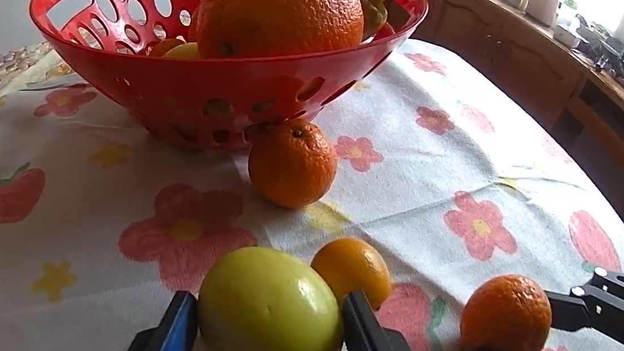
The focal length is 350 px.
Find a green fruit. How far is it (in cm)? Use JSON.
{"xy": [267, 315], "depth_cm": 9.9}
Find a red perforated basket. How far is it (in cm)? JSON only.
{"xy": [208, 102], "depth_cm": 13.9}
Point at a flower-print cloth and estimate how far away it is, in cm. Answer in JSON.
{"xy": [43, 232], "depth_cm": 16.2}
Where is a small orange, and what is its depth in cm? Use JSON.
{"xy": [505, 318], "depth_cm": 11.2}
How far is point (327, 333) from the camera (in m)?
0.103
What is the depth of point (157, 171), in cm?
19.8
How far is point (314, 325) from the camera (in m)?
0.101
